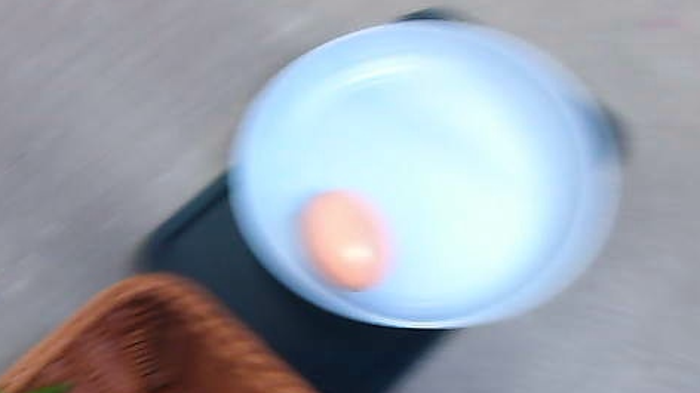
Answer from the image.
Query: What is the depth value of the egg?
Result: 36.1 centimeters
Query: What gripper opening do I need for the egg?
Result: 4.6 centimeters
